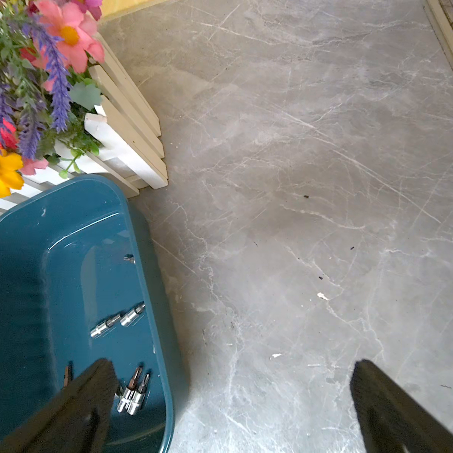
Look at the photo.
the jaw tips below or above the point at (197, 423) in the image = Above.
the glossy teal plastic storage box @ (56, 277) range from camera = 301 mm.
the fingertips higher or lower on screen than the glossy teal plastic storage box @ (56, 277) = Lower.
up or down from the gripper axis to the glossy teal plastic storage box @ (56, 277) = Down.
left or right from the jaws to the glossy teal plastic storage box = Left.
